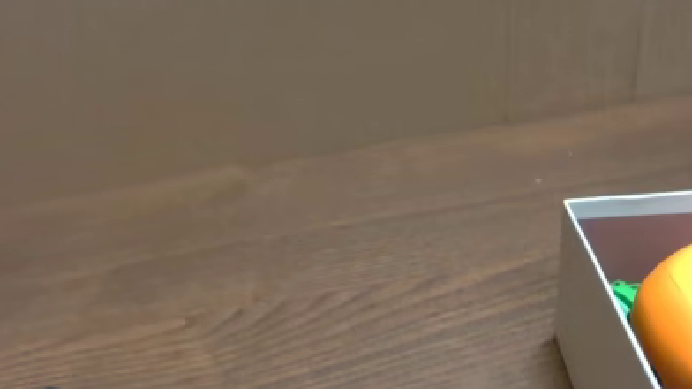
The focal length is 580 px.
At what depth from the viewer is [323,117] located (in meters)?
0.595

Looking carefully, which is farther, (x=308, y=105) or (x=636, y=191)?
(x=308, y=105)

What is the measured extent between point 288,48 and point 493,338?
0.347 meters

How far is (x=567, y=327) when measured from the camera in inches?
11.86

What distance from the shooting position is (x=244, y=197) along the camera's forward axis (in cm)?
54.7

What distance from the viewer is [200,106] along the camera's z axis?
576mm

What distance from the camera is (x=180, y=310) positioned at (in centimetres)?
40.6

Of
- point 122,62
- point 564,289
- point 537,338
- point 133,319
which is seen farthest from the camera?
point 122,62

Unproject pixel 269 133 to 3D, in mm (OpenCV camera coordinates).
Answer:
(-79, -62, 597)

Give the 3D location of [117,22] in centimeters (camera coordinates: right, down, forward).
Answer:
(-20.8, -15.7, 53.1)

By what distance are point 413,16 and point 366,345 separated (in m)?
0.341

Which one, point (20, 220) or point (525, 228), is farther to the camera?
point (20, 220)

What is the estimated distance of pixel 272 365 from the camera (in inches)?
13.64

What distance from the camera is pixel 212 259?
0.460 m

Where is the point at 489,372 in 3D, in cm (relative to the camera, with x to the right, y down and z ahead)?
(8.1, 10.0, 31.7)

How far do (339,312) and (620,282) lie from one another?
173mm

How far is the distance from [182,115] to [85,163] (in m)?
0.114

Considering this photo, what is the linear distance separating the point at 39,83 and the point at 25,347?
0.270 m

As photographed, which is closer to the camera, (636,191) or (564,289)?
(564,289)

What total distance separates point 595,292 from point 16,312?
406 millimetres

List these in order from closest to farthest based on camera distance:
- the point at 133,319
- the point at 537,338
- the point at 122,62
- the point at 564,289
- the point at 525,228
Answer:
the point at 564,289 → the point at 537,338 → the point at 133,319 → the point at 525,228 → the point at 122,62

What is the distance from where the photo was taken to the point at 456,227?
454 millimetres

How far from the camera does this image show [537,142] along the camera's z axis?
567 mm
